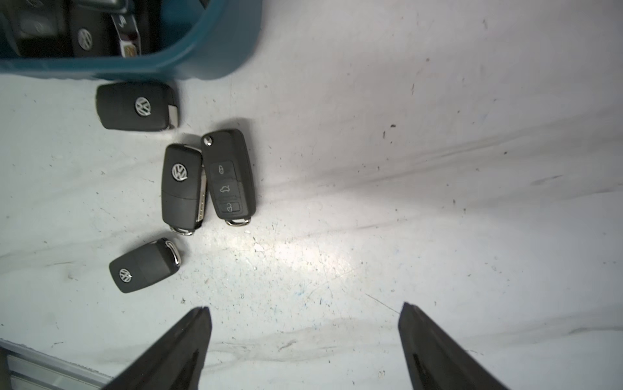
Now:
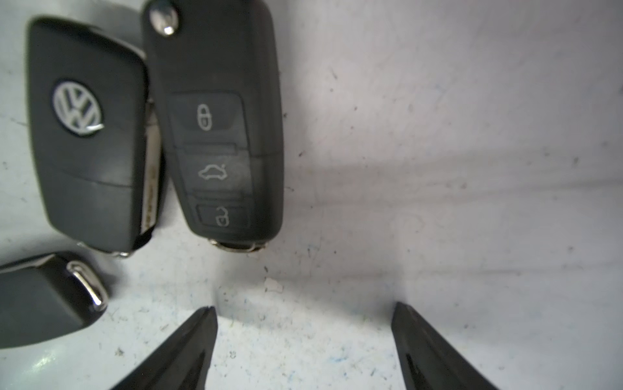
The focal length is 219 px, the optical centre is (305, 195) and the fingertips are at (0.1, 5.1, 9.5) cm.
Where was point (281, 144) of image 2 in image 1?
[251, 176]
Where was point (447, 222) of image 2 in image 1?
[333, 203]
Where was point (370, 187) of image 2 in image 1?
[294, 190]
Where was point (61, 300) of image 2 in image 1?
[162, 258]
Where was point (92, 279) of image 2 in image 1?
[175, 250]
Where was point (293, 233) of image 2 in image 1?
[264, 217]
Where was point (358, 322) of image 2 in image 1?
[304, 266]
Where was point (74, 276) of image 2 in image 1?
[168, 247]
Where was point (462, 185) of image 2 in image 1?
[333, 184]
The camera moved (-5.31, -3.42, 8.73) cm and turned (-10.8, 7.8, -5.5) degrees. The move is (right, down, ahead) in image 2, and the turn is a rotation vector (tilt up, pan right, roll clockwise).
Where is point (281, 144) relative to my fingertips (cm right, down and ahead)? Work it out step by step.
In image 1: (251, 176)
Lens distortion: small
Without the rotation = (251, 176) rotated by (10.8, -7.8, 5.5) degrees = (220, 124)
Shift in x = 220 - 281 = -61 px
Pixels from centre = 220 - 305 = -85 px
Depth = (focal length · move right - pixels from centre · move ahead) / shift = (219 · (-5.31) - (-85) · 8.73) / (-61) = (-1162.89 - (-742.05)) / (-61) = -420.84 / (-61) = 6.9 cm
Right of the camera = (x - centre x) · depth / focal length = (281 - 305) · 6.9 / 219 = -0.8 cm
Down from the camera = (y - centre y) · depth / focal length = (144 - 195) · 6.9 / 219 = -1.6 cm
Offset = (right, down, depth) - fingertips = (-0.8, -1.6, 6.9) - (0.1, 5.1, 9.5) = (-0.9, -6.7, -2.6) cm
If I closed now, would that point be between the fingertips? no
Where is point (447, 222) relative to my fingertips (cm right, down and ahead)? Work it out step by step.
In image 1: (333, 203)
Lens distortion: small
Without the rotation = (333, 203) rotated by (10.8, -7.8, 5.5) degrees = (304, 163)
Shift in x = 304 - 447 = -143 px
Pixels from centre = 304 - 305 = -1 px
Depth = (focal length · move right - pixels from centre · move ahead) / shift = (219 · (-5.31) - (-1) · 8.73) / (-143) = (-1162.89 - (-8.73)) / (-143) = -1154.16 / (-143) = 8.1 cm
Right of the camera = (x - centre x) · depth / focal length = (447 - 305) · 8.1 / 219 = 5.3 cm
Down from the camera = (y - centre y) · depth / focal length = (222 - 195) · 8.1 / 219 = 1.0 cm
Offset = (right, down, depth) - fingertips = (5.3, 1.0, 8.1) - (0.1, 5.1, 9.5) = (5.2, -4.1, -1.4) cm
If I closed now, would that point be between the fingertips? no
